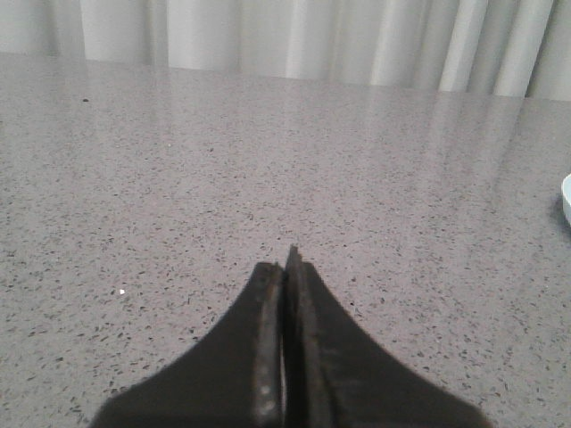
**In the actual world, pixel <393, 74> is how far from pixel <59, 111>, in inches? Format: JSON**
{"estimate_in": 18.5}

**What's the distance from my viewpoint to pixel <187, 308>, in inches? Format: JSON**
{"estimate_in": 8.2}

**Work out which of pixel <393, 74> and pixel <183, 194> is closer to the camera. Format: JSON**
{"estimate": "pixel <183, 194>"}

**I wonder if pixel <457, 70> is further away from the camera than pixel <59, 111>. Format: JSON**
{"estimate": true}

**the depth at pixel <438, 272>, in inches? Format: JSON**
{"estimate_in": 9.9}

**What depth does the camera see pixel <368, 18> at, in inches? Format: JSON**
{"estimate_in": 25.8}

